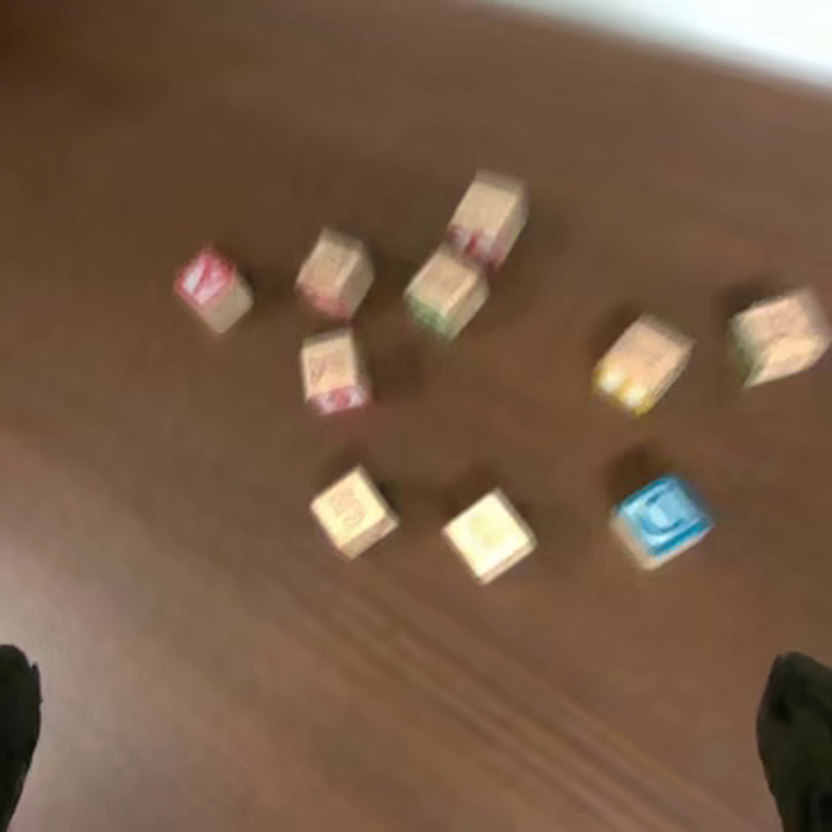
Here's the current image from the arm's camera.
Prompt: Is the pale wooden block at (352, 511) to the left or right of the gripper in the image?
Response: left

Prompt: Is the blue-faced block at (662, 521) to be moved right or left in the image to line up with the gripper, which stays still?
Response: left

